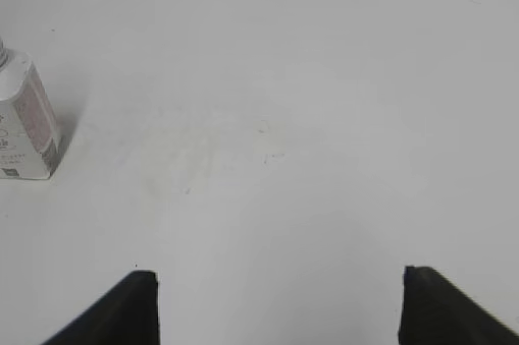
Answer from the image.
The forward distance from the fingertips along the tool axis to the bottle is 27 cm.
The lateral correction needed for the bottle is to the left.
